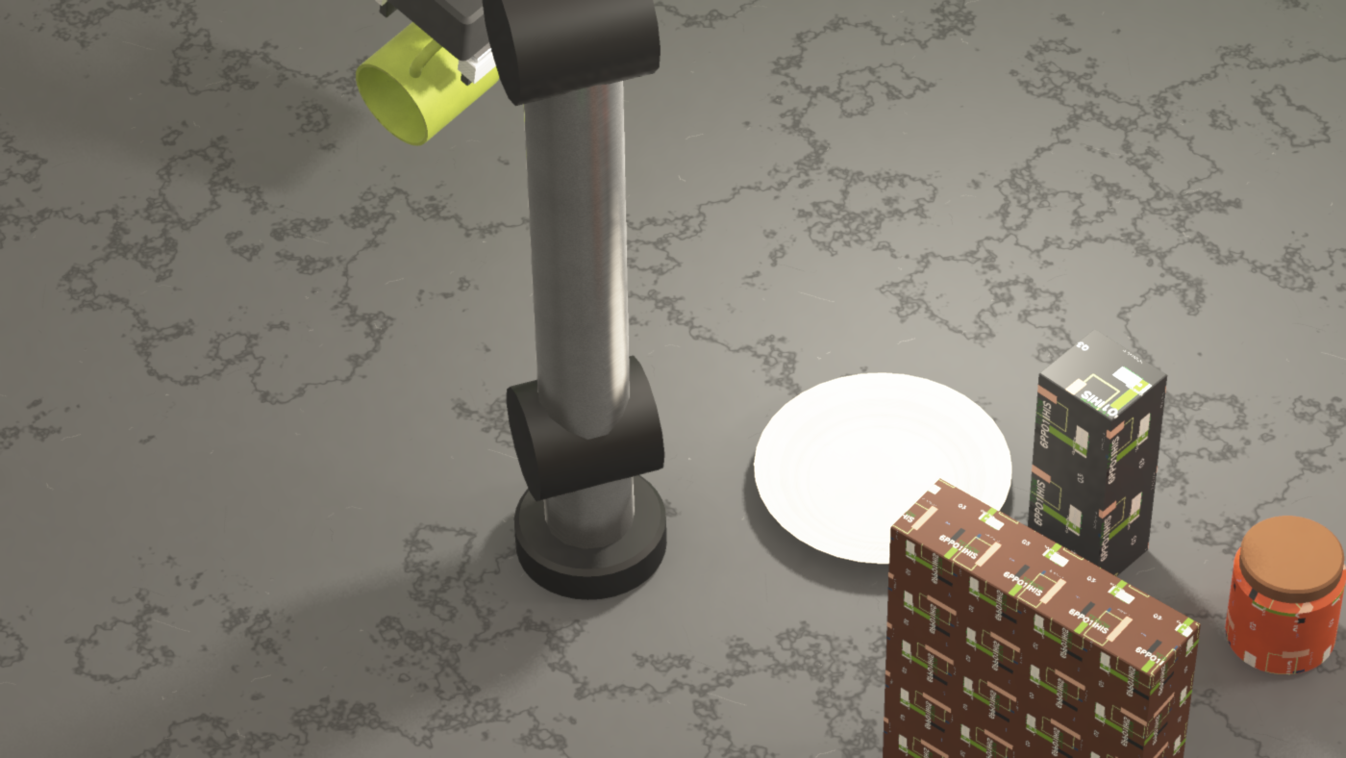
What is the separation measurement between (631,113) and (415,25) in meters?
0.247

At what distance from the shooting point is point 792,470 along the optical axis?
111.65 inches

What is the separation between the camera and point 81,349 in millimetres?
2957

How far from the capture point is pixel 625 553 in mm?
2747

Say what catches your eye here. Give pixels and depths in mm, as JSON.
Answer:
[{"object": "box", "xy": [1097, 452], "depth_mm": 2649}, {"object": "jar", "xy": [1285, 595], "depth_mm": 2633}]

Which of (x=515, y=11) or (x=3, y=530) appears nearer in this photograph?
(x=515, y=11)

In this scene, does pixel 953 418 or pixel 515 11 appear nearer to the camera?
pixel 515 11

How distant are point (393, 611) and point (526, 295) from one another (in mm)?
347

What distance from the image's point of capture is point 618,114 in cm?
243.9

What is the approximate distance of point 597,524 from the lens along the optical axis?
2733 mm

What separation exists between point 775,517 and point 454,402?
0.293 metres

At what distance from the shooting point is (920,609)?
248.1 cm

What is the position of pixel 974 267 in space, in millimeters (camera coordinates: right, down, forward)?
(247, -91, 3000)

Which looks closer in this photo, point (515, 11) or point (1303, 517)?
point (515, 11)

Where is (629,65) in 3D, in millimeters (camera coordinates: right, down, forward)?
(-28, -204, 2379)

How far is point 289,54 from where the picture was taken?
320.1cm

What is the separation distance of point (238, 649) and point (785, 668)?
409mm

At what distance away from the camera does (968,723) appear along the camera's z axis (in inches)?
99.45
